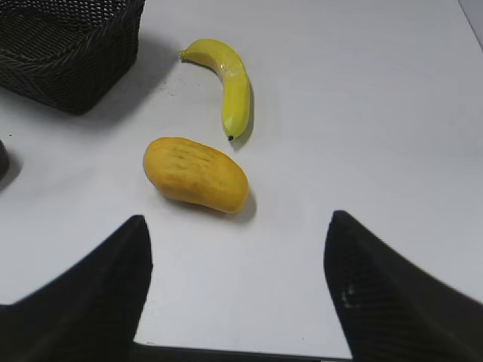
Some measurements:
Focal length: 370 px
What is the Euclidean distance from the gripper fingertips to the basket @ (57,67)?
0.338 meters.

